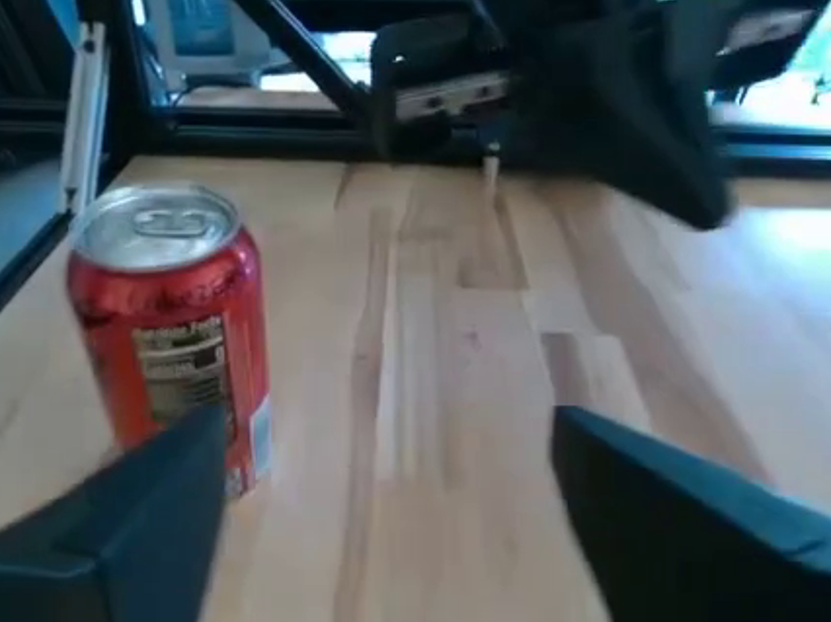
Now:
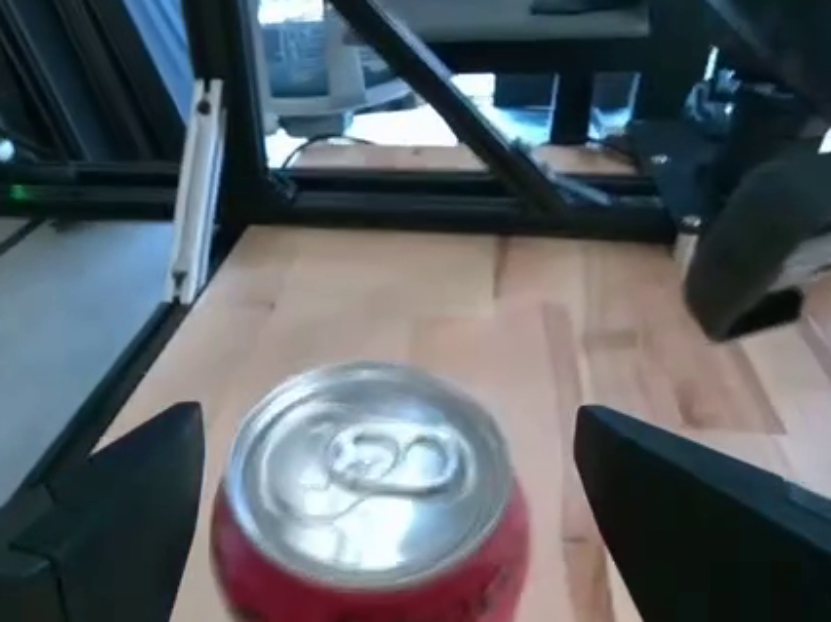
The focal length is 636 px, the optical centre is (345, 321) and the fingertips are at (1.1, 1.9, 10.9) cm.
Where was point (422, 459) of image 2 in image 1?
[190, 223]
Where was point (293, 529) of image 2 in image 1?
[110, 251]
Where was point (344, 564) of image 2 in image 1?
[136, 262]
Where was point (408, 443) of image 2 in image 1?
[183, 217]
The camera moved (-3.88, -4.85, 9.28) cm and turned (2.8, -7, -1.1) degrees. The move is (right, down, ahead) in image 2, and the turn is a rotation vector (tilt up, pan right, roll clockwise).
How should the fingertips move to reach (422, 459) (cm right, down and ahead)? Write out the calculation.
Same point in image 1: (190, 223)
Lens distortion: small
Corrected for the turn = (190, 223) rotated by (-2.8, 7, 1.1) degrees = (273, 254)
Shift in y = 254 - 459 = -205 px
Pixels from centre = 254 - 321 = -67 px
Depth = (focal length · move down - pixels from centre · move ahead) / shift = (636 · (-4.85) - (-67) · 9.28) / (-205) = (-3084.6 - (-621.76)) / (-205) = -2462.84 / (-205) = 12.0 cm
Right of the camera = (x - centre x) · depth / focal length = (422 - 345) · 12.0 / 636 = 1.5 cm
Down from the camera = (y - centre y) · depth / focal length = (459 - 321) · 12.0 / 636 = 2.6 cm
From the fingertips = (right, down, depth) - fingertips = (1.5, 2.6, 12.0) - (1.1, 1.9, 10.9) = (0.4, 0.7, 1.1) cm
Would closing now pinch that exact spot? maybe
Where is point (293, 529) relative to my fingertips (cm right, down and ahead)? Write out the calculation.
Same point in image 1: (110, 251)
Lens distortion: small
Corrected for the turn = (110, 251) rotated by (-2.8, 7, 1.1) degrees = (197, 281)
Shift in y = 281 - 529 = -248 px
Pixels from centre = 281 - 321 = -40 px
Depth = (focal length · move down - pixels from centre · move ahead) / shift = (636 · (-4.85) - (-40) · 9.28) / (-248) = (-3084.6 - (-371.2)) / (-248) = -2713.4 / (-248) = 10.9 cm
Right of the camera = (x - centre x) · depth / focal length = (293 - 345) · 10.9 / 636 = -0.9 cm
Down from the camera = (y - centre y) · depth / focal length = (529 - 321) · 10.9 / 636 = 3.6 cm
From the fingertips = (right, down, depth) - fingertips = (-0.9, 3.6, 10.9) - (1.1, 1.9, 10.9) = (-2.0, 1.7, 0.0) cm
Would closing now pinch that exact spot? maybe
